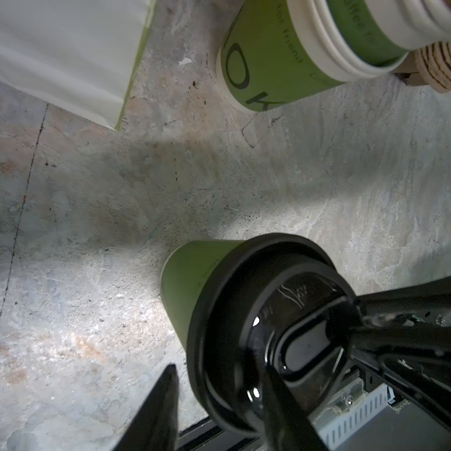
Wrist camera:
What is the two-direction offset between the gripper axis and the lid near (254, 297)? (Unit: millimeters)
right by 13 mm; up by 22 mm

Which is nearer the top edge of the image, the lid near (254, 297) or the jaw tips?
the lid near (254, 297)

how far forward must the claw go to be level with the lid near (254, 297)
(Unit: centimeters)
1.4 cm

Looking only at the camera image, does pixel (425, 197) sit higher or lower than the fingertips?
higher

